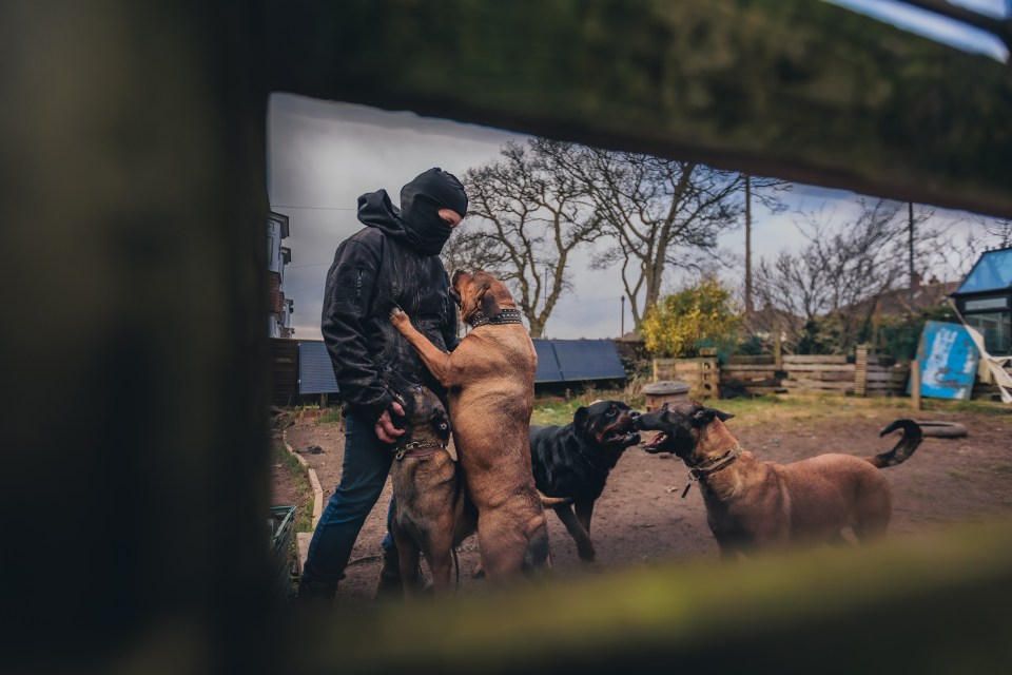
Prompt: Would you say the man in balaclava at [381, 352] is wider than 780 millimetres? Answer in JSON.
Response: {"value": false}

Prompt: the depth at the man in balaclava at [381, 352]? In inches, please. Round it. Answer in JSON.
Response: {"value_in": 103}

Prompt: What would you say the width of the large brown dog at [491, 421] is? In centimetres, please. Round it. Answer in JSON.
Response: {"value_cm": 31}

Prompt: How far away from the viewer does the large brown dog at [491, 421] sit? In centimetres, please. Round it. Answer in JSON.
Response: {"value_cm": 249}

